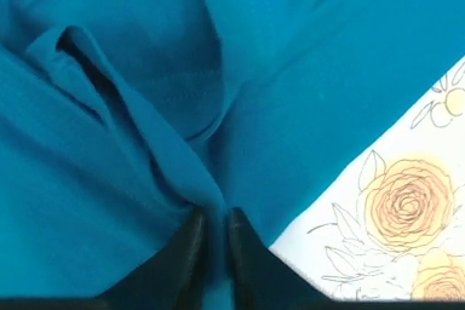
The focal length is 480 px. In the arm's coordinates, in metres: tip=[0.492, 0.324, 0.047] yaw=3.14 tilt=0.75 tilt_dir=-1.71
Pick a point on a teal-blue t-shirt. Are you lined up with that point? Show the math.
Teal-blue t-shirt: at (87, 51)
Going straight down, the gripper lands at: (214, 213)
Error right in the image ≈ -0.039 m
Error up in the image ≈ 0.051 m
Image right, in the arm's axes = (cos(yaw), sin(yaw)) = (cos(3.14), sin(3.14)) = (-1.000, 0.002)
Image up, in the arm's axes = (-sin(yaw), cos(yaw)) = (-0.002, -1.000)
Move = error right · image right + error up · image up = -0.039 · (-1.000, 0.002) + 0.051 · (-0.002, -1.000) = (0.039, -0.051) m
New position = tip + move = (0.492, 0.324) + (0.039, -0.051) = (0.531, 0.273) m
Length of the move = √(0.039² + (-0.051)²) = 0.064 m
Lined up (within 0.02 m)? 0.064 ≥ 0.02, so no
